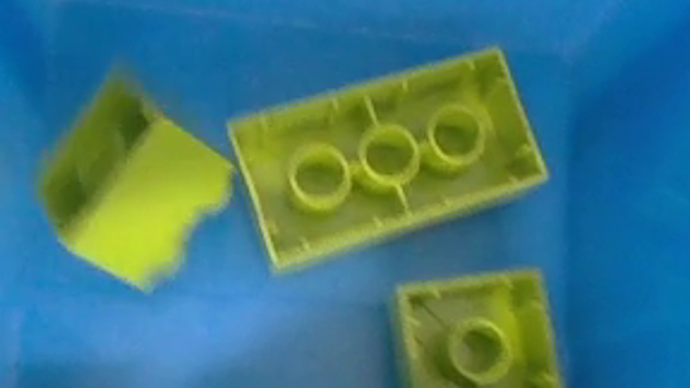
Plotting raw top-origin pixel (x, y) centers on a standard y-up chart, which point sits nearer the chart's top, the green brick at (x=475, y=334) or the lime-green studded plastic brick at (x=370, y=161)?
The green brick
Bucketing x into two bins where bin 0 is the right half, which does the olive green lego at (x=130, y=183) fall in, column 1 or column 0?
Column 1
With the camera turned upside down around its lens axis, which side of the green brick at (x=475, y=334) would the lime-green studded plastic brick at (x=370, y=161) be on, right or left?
Right
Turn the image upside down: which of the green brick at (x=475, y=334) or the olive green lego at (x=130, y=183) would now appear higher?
The green brick
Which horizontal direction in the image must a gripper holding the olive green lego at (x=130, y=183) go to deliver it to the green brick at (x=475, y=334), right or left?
Right
